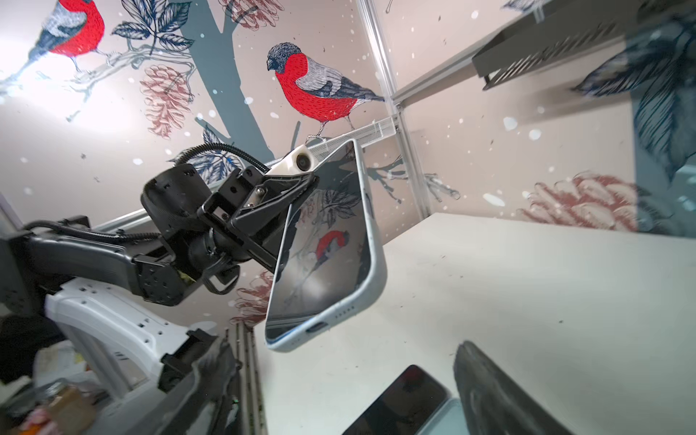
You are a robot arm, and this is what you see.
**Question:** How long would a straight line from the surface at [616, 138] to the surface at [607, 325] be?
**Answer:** 0.329 meters.

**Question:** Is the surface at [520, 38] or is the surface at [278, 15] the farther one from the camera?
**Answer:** The surface at [278, 15].

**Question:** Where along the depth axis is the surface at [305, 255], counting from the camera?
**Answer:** 0.148 meters.

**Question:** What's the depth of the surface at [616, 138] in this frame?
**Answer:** 0.449 meters.

